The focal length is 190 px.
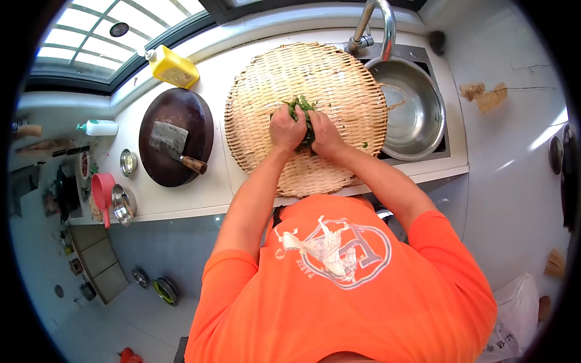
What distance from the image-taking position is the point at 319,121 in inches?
17.91

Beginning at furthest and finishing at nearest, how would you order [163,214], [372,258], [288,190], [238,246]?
[163,214], [288,190], [238,246], [372,258]

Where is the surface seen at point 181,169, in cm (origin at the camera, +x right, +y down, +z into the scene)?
(-37.2, -5.2, 54.3)

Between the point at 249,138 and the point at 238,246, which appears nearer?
the point at 238,246

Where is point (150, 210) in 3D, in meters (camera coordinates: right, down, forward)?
(-0.629, 0.115, 0.638)

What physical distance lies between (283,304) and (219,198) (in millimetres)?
495

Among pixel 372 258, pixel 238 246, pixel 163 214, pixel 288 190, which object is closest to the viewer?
pixel 372 258

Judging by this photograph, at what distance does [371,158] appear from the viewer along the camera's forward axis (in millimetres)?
412

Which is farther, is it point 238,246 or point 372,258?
point 238,246

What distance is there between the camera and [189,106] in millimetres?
515

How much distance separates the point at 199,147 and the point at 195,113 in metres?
0.116

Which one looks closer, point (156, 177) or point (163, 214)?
point (156, 177)

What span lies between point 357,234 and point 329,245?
49 millimetres

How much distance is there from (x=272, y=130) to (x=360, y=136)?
26.5 cm

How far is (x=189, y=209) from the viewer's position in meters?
0.618

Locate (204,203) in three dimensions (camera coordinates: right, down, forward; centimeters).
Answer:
(-31.5, 6.7, 60.8)

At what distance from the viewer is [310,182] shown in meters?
0.559

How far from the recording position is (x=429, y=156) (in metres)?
0.520

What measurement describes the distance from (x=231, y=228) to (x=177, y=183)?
38.5 cm

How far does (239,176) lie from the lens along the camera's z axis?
1.948ft

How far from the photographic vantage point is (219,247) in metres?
0.305

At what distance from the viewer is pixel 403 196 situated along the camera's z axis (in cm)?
32.5

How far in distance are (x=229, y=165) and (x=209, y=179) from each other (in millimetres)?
89
